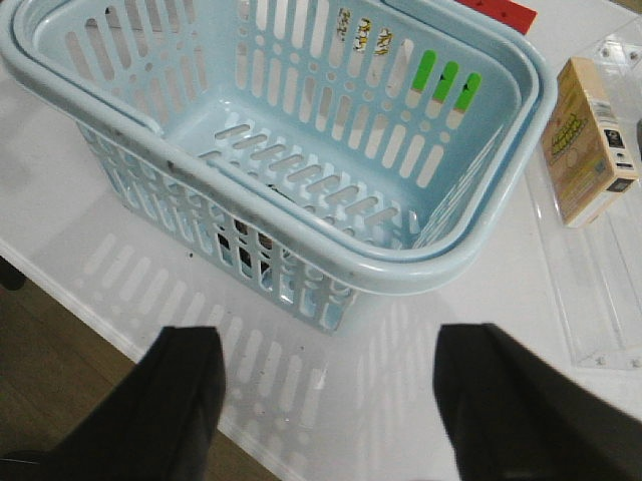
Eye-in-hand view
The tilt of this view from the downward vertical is 31°.
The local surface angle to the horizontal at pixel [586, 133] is 89°.
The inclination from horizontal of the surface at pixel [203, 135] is 4°.
